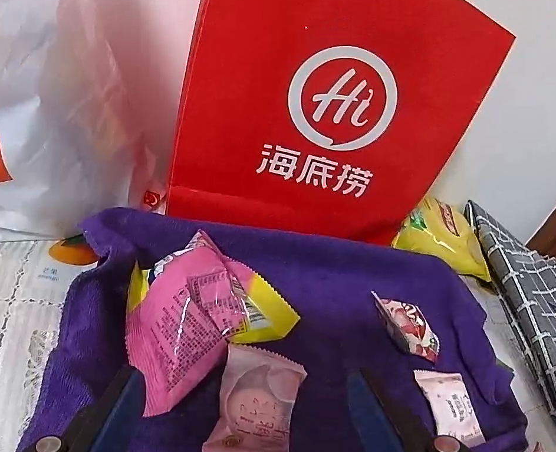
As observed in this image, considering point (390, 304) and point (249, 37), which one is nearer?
point (249, 37)

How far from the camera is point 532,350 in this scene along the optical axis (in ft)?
1.12

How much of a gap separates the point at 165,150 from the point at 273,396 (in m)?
0.27

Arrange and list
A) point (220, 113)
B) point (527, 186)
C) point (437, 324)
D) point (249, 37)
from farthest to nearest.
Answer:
point (527, 186) > point (437, 324) > point (220, 113) > point (249, 37)

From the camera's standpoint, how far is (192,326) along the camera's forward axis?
18.4 centimetres

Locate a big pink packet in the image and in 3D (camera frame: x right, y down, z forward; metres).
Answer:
[177,336], at (-0.053, 0.058, 0.181)

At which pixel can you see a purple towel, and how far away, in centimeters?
(313, 282), 31.0 centimeters

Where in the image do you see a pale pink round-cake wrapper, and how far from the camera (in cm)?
[254,415], 17.7 cm

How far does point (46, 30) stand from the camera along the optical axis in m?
0.15

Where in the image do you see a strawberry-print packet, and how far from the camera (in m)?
(410, 333), 0.272 m

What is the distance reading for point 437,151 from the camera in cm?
29.0

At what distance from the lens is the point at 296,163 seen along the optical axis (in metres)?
0.28

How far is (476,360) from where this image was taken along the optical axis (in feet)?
0.91

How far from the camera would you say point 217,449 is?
0.16 m

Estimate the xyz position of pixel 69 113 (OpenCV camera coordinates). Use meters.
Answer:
(-0.128, -0.076, 0.195)

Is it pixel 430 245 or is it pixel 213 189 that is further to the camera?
pixel 430 245

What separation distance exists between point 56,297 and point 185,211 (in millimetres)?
125

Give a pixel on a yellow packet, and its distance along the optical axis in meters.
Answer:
[266,312], 0.206 meters

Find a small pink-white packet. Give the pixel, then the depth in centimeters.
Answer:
(454, 406), 23.5 centimeters

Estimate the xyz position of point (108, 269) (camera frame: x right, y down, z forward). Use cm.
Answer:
(-10.2, 2.4, 20.1)

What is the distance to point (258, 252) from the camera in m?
0.30

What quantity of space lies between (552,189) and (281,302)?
598 millimetres

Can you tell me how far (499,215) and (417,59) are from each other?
424mm
